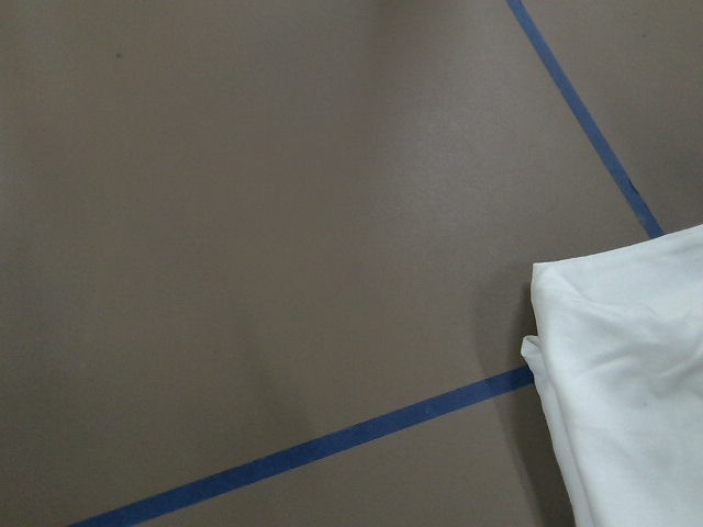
Question: What depth would a depth sensor at the camera report for the spot at pixel (539, 181) (m)? Answer in JSON.
Answer: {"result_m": 0.313}

Question: Work out how far the spot at pixel (447, 49) is from the camera's viewpoint. In m, please. Answer in JSON.
Answer: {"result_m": 0.349}

Question: Please estimate how far the spot at pixel (498, 79) lies from the spot at pixel (256, 503). In m, please. Answer in JSON.
Answer: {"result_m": 0.295}

Question: Compute the norm of the vector from the spot at pixel (613, 139) to the spot at pixel (539, 181). In m, please. Answer in JSON.
Answer: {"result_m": 0.059}

